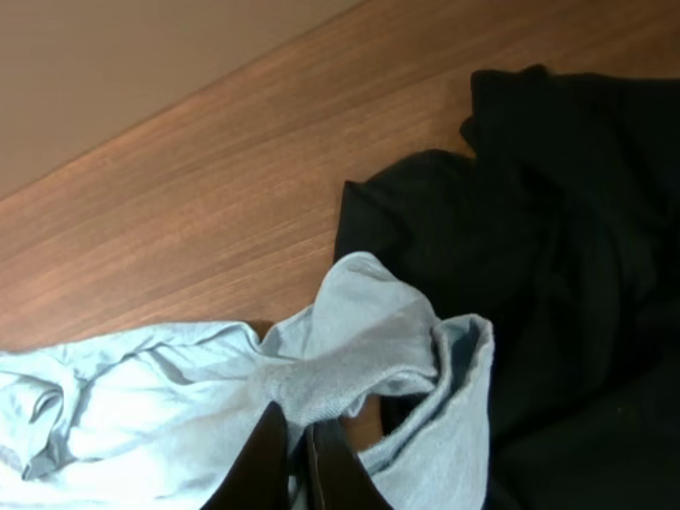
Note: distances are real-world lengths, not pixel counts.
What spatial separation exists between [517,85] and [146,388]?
0.426m

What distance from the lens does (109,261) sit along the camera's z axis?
0.485m

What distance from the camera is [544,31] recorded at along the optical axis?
44.7 centimetres

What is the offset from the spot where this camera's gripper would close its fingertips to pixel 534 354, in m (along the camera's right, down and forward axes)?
(0.149, 0.038, 0.253)

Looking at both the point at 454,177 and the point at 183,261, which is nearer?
the point at 454,177

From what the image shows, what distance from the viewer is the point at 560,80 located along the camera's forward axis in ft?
1.303

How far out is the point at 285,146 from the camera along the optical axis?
0.476 meters

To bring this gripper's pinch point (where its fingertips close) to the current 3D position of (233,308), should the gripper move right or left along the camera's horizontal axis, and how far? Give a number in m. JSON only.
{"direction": "left", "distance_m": 0.093}

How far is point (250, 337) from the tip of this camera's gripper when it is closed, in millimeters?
323

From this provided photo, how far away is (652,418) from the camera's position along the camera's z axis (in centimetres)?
31.7

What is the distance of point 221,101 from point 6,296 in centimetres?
34.4

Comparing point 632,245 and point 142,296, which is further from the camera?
point 142,296

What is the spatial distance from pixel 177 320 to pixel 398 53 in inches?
13.88

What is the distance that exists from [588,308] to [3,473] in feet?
1.764

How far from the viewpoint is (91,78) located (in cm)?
46.2

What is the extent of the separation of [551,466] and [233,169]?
0.383 metres

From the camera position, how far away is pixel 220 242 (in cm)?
45.8

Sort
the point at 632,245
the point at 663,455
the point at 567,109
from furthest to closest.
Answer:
the point at 567,109, the point at 632,245, the point at 663,455

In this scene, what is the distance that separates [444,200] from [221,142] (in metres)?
0.251

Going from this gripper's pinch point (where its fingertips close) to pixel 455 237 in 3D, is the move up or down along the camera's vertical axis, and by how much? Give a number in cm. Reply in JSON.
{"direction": "up", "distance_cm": 4.9}

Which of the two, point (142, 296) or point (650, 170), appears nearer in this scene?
point (650, 170)

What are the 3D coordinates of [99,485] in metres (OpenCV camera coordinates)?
(-0.216, 0.208, 0.393)

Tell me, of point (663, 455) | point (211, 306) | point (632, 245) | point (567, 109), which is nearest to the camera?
point (663, 455)

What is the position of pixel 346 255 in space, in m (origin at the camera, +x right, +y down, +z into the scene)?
(0.004, 0.001, 0.383)

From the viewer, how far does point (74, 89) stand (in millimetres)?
465

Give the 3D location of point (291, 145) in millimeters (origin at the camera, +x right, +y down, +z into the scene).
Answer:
(-52, -114, 475)

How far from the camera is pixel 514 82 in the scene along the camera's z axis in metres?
0.399
